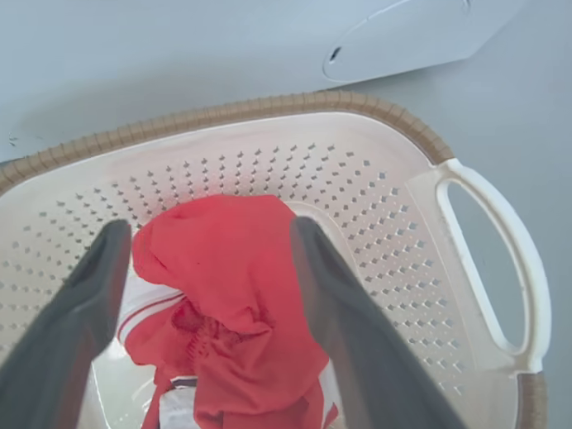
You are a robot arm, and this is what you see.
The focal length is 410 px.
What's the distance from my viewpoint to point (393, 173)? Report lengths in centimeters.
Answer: 30.4 cm
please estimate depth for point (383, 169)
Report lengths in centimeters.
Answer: 30.4 cm
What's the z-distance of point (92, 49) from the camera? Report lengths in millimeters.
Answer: 234 mm
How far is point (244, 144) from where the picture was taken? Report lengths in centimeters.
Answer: 27.1 cm
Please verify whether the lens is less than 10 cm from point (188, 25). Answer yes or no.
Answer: No
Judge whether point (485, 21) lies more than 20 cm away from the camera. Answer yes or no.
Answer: Yes
